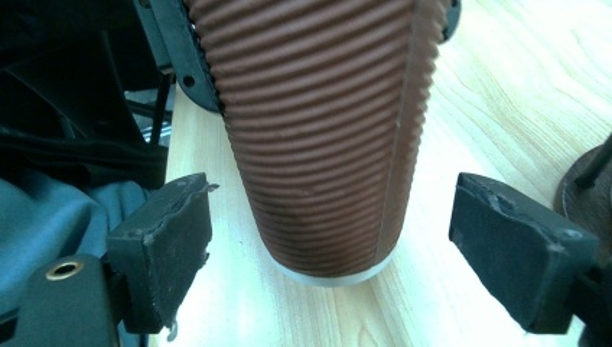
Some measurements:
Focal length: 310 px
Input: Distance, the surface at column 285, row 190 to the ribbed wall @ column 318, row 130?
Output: Approximately 2.5 centimetres.
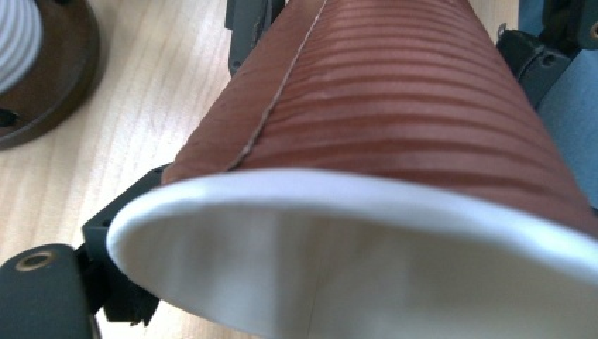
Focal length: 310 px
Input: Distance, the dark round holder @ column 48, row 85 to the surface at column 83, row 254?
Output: Approximately 11.6 centimetres.
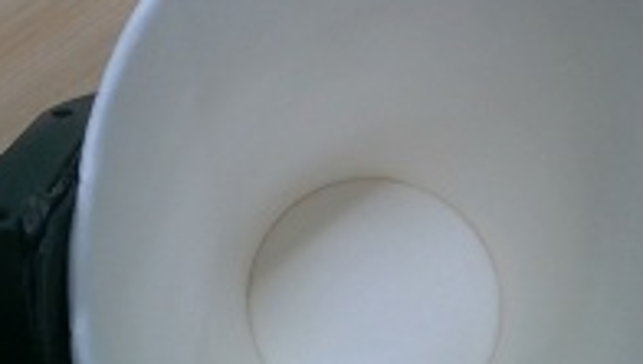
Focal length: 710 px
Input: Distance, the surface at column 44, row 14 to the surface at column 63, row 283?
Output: Approximately 13.5 centimetres.
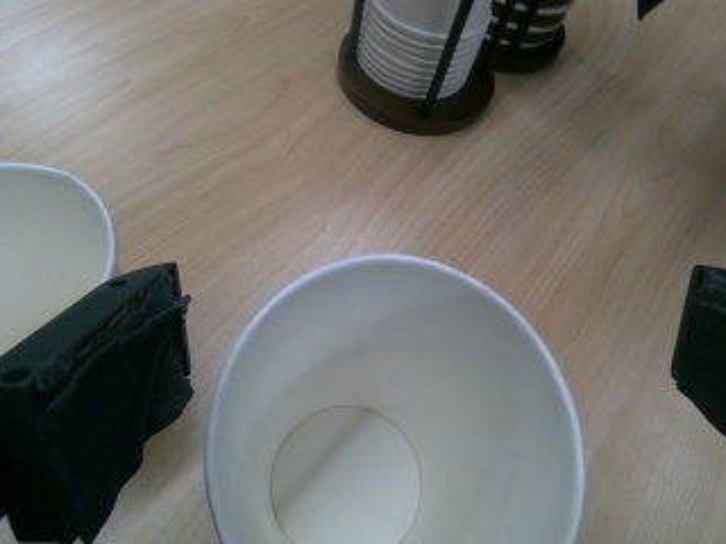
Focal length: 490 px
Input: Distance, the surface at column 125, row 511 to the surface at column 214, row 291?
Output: Approximately 9.8 centimetres.
